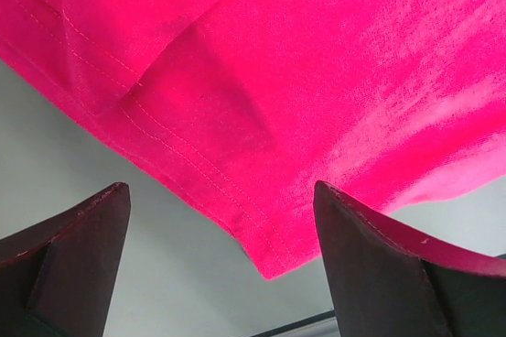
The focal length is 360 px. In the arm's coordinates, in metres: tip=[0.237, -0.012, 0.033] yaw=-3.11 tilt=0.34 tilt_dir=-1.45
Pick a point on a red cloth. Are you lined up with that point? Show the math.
Red cloth: at (254, 61)
Where the gripper would land: (221, 164)
Offset right in the image ~ 0.014 m
Offset up in the image ~ 0.050 m
Image right, in the arm's axes = (cos(yaw), sin(yaw)) = (cos(-3.11), sin(-3.11)) = (-1.000, -0.032)
Image up, in the arm's axes = (-sin(yaw), cos(yaw)) = (0.032, -1.000)
Move = offset right * image right + offset up * image up = 0.014 * (-1.000, -0.032) + 0.050 * (0.032, -1.000) = (-0.012, -0.050) m
Goal = tip + move = (0.237, -0.012) + (-0.012, -0.050) = (0.225, -0.062) m
Distance to move = sqrt((-0.012)**2 + (-0.050)**2) = 0.051 m
Lined up (within 0.02 m)? 0.051 >= 0.02, so no
